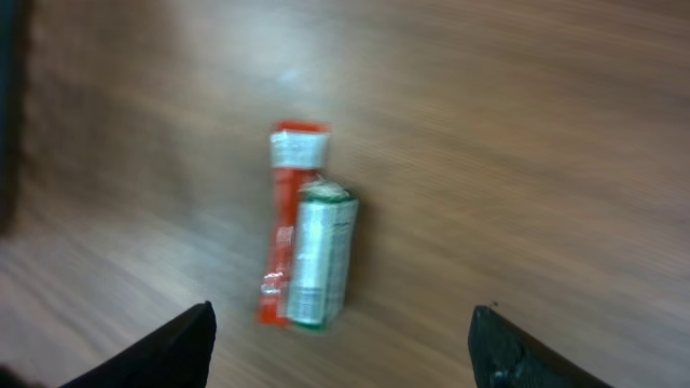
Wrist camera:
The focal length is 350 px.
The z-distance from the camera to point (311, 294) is 22.7 cm.
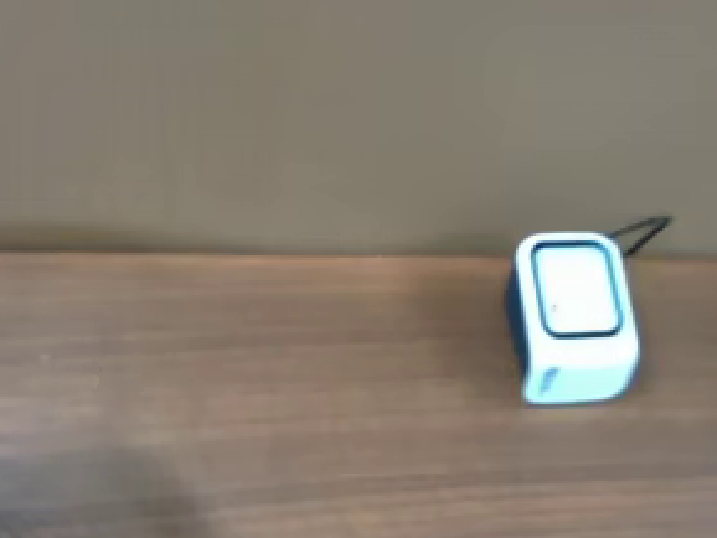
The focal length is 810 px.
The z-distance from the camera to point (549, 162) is 68.4 cm.
